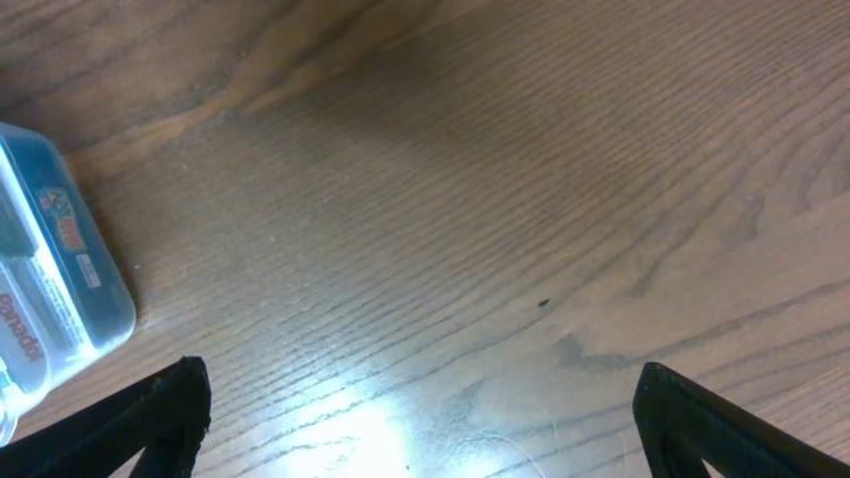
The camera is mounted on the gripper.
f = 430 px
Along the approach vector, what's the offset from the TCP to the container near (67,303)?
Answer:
Still 82mm.
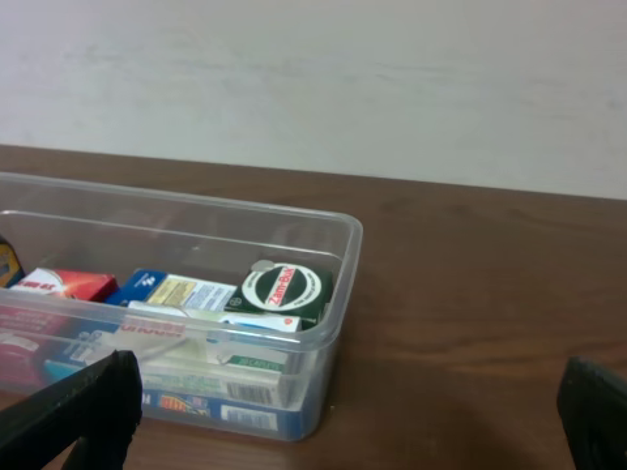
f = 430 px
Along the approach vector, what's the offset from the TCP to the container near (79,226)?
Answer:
Still 250mm.
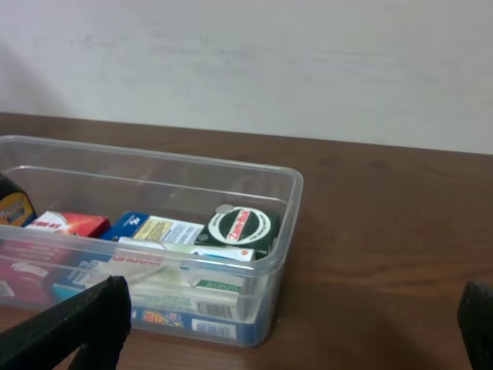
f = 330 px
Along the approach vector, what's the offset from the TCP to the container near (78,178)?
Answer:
Still 249mm.
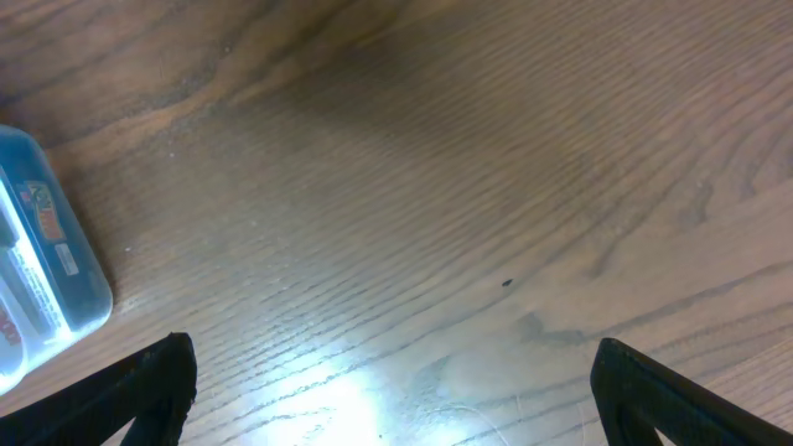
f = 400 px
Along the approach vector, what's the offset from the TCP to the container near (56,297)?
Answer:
Still 79mm.
